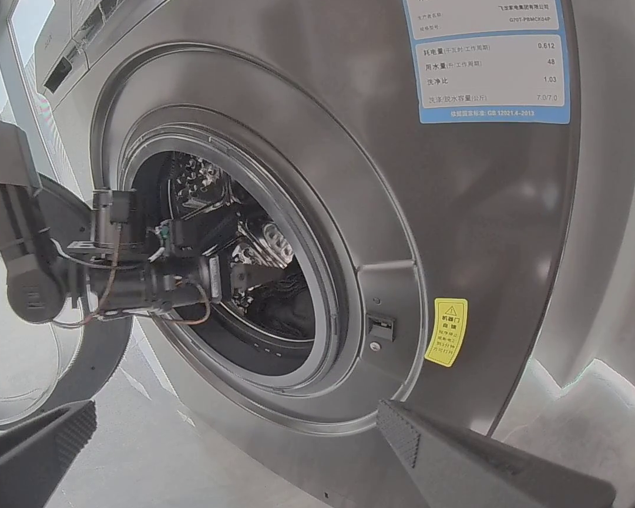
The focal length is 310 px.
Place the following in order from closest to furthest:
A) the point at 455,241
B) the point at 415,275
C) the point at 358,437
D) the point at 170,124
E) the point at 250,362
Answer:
the point at 455,241 < the point at 415,275 < the point at 170,124 < the point at 358,437 < the point at 250,362

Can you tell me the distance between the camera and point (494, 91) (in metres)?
0.12

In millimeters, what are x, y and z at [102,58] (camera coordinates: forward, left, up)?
(213, 196, 195)

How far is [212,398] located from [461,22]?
1.887ft

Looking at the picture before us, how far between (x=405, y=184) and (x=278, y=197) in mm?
88

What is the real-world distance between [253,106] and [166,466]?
70.4cm

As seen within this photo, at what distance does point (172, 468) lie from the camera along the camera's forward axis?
0.51 metres

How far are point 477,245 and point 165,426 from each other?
2.468ft

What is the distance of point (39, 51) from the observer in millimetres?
263

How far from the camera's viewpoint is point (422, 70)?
0.13 meters

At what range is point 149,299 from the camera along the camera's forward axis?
26.3 cm

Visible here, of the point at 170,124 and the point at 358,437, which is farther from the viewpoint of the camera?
the point at 358,437

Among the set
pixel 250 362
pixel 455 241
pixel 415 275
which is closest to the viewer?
pixel 455 241

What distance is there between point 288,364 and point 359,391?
0.14 meters

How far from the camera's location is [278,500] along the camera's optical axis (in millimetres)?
471

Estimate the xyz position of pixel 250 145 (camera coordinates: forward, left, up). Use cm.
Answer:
(20.4, 4.5, 7.7)

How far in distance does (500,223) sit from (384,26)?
4.12 inches

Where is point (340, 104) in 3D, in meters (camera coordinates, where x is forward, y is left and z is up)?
(0.152, -0.015, 0.077)

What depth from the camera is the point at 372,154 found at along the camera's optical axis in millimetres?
158

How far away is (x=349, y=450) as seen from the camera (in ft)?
1.04

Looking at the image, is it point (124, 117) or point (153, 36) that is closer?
point (153, 36)

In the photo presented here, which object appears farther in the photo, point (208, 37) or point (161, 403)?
point (161, 403)

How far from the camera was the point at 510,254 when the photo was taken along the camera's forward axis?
147 millimetres
